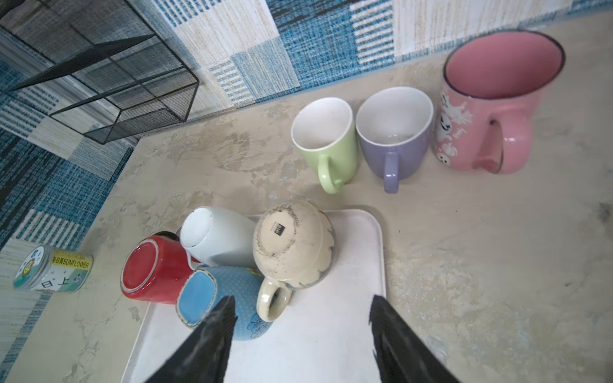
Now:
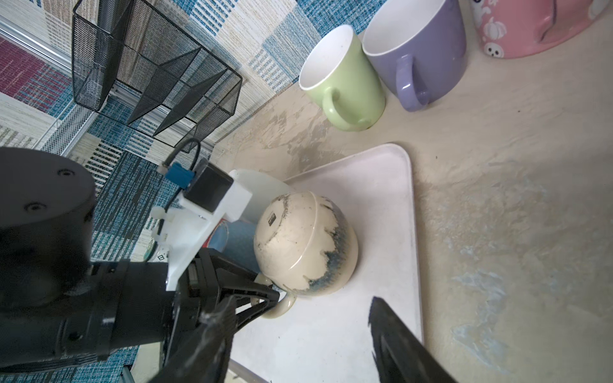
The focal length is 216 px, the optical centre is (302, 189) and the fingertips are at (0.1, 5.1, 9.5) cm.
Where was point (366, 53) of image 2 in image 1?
[360, 134]
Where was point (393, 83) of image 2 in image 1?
[379, 167]
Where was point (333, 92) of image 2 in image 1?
[328, 160]
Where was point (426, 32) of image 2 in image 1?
[413, 142]
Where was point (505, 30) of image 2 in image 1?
[456, 154]
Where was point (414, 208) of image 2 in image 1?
[384, 273]
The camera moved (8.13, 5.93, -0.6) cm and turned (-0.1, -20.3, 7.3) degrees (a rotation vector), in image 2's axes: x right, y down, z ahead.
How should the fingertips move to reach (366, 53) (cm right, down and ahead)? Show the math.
In image 1: (360, 134)
Lens distortion: small
Corrected for the turn = (360, 134) rotated by (0.1, 20.3, -7.3) degrees = (445, 110)
Shift in x = 445 - 366 = 79 px
Pixels from centre = 445 - 302 = 143 px
Depth = (focal length * move right - pixels from centre * move ahead) / shift = (216 * 8.13 - 143 * (-0.6)) / 79 = (1756.08 - (-85.8)) / 79 = 1841.88 / 79 = 23.3 cm
Right of the camera ≈ 6.9 cm
Down from the camera ≈ -13.8 cm
From the fingertips = (right, down, depth) - fingertips = (6.9, -13.8, 23.3) - (0.1, 5.1, 9.5) = (6.8, -18.9, 13.8) cm
Would closing now pinch that exact spot? no
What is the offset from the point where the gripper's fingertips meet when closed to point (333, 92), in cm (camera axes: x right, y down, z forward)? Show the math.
In image 1: (328, 160)
Lens distortion: small
Corrected for the turn = (328, 160) rotated by (0.1, 20.3, -7.3) degrees = (408, 148)
Shift in x = 408 - 333 = 75 px
Pixels from centre = 408 - 302 = 106 px
Depth = (focal length * move right - pixels from centre * move ahead) / shift = (216 * 8.13 - 106 * (-0.6)) / 75 = (1756.08 - (-63.6)) / 75 = 1819.68 / 75 = 24.3 cm
Right of the camera ≈ 3.5 cm
Down from the camera ≈ -10.2 cm
From the fingertips = (right, down, depth) - fingertips = (3.5, -10.2, 24.3) - (0.1, 5.1, 9.5) = (3.4, -15.3, 14.8) cm
Would closing now pinch that exact spot? no
